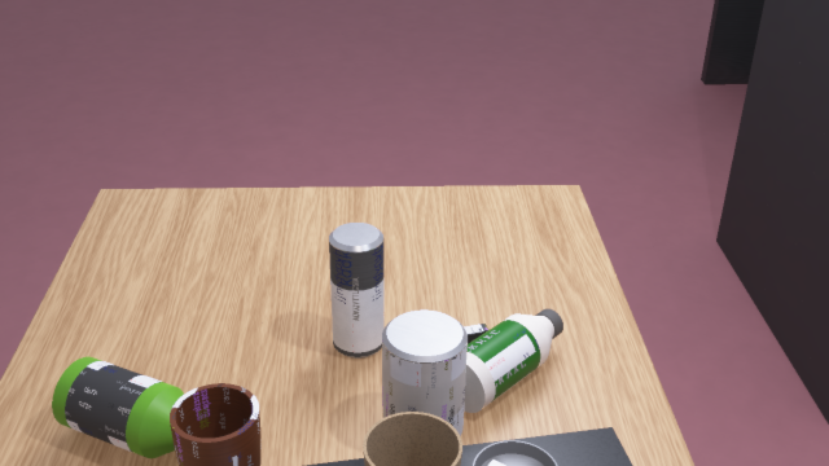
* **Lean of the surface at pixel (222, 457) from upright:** 1°
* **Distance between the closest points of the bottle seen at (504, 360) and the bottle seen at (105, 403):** 21.5 cm
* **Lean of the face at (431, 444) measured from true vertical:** 3°
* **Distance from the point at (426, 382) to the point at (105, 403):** 27.8 cm
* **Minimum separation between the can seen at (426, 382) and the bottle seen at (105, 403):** 15.0 cm
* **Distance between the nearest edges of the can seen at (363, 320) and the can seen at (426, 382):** 7.9 cm
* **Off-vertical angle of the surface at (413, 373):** 0°
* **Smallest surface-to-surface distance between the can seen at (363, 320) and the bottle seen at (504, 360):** 8.6 cm
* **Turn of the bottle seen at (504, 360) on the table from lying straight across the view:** 47°
